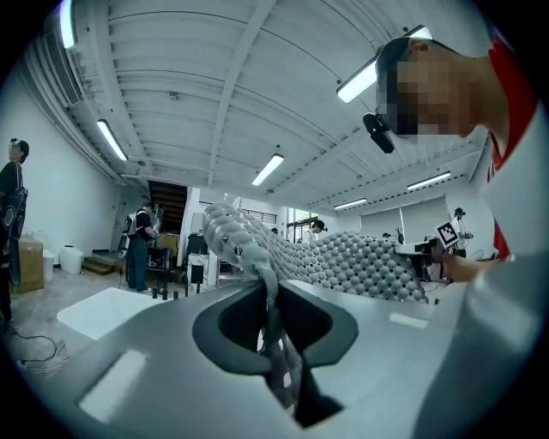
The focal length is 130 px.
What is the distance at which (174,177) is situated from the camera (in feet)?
9.687

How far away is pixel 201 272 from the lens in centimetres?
275.9

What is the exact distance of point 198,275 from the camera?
8.875 ft
